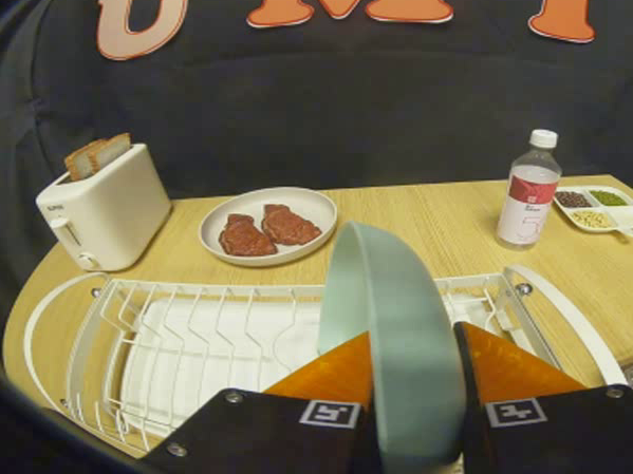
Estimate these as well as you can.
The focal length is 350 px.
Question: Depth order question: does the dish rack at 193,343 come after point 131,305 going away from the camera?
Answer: no

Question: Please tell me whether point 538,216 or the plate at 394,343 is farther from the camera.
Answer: point 538,216

